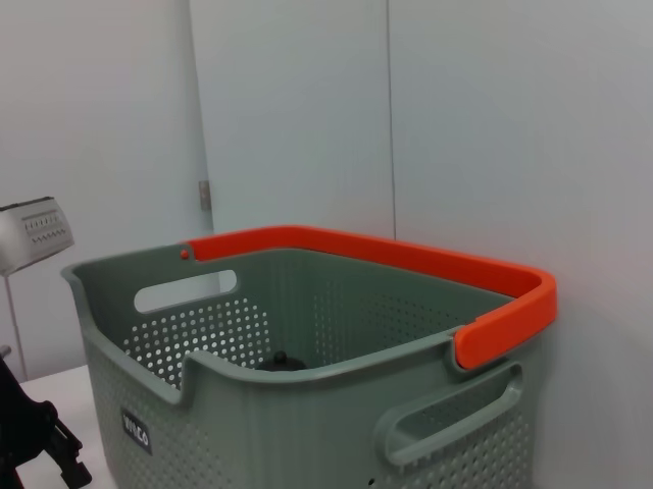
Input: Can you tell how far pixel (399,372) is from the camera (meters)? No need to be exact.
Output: Around 0.32 m.
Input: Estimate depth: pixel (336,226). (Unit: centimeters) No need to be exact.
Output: Around 65 cm.
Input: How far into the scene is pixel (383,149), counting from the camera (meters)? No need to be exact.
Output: Around 0.57 m.
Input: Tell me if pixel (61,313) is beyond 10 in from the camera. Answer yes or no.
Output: Yes.
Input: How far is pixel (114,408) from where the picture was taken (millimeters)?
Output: Around 465 mm.
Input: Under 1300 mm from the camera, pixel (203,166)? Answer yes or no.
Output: Yes.
